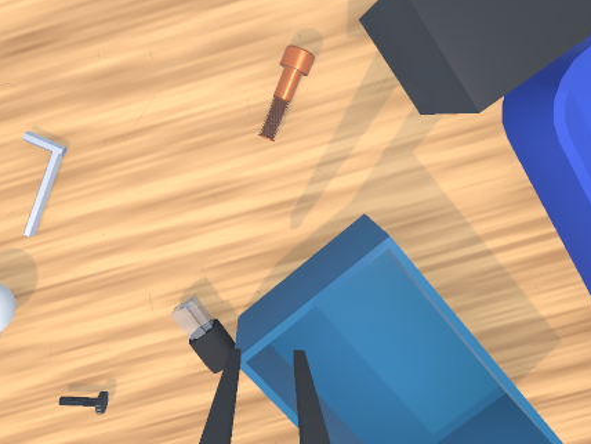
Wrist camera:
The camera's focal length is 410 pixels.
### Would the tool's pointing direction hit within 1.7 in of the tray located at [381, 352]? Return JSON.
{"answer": false}

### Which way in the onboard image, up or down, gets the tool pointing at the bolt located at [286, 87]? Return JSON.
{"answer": "up"}

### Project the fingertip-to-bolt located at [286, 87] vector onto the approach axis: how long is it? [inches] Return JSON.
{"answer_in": 1.4}

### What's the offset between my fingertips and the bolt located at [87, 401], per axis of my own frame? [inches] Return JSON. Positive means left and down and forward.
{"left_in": 3.3, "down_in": 1.9, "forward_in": 1.5}

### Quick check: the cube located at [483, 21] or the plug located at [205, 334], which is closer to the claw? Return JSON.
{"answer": "plug"}

